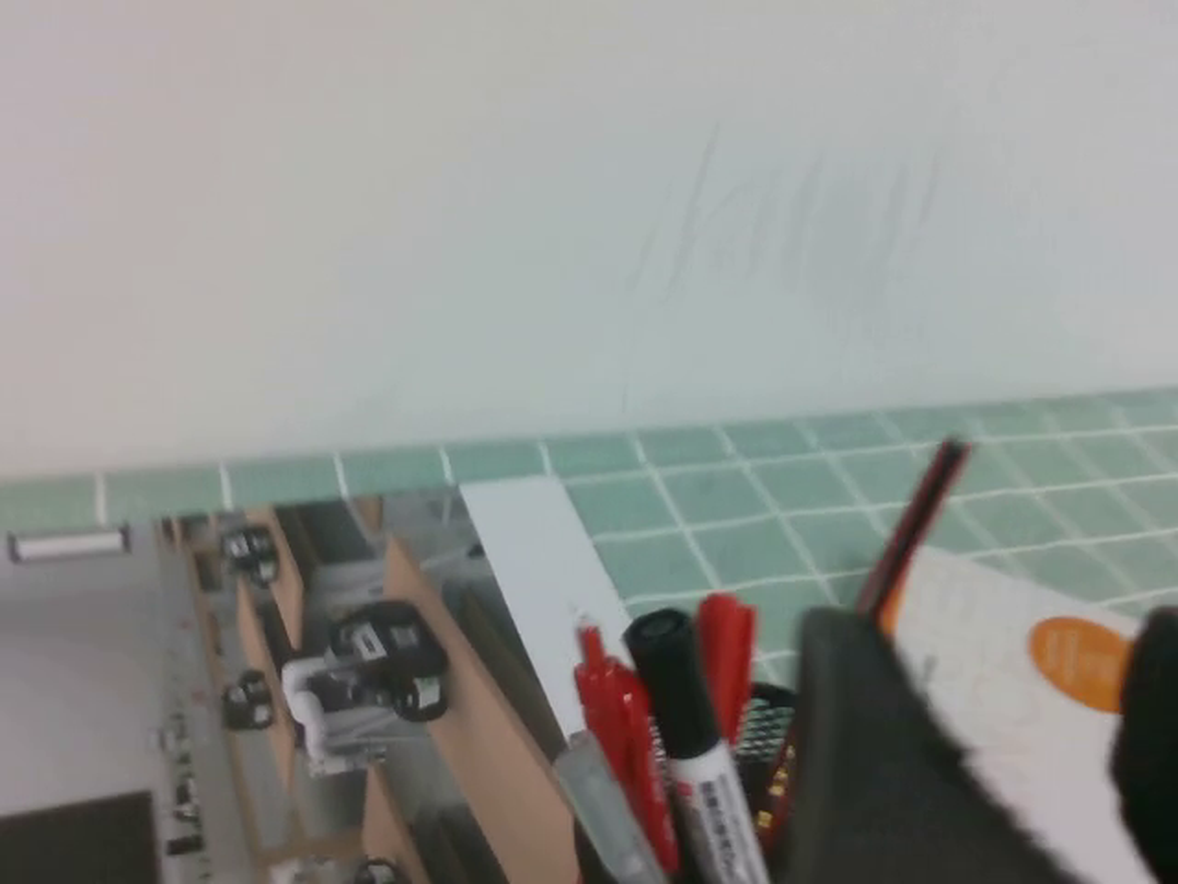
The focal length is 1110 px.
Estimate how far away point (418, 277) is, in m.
0.461
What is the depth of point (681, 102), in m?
0.445
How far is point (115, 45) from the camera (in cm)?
36.8
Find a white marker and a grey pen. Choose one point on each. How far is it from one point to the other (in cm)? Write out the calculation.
White marker: pixel (698, 756), depth ≈ 25.4 cm
Grey pen: pixel (617, 814), depth ≈ 23.9 cm
Difference in the image plane ≈ 2.1 cm
Depth difference = 25.4 - 23.9 = 1.5 cm
Total distance = √(difference in the image plane² + depth difference²) = √(2.1² + 1.5²) = 2.6 cm
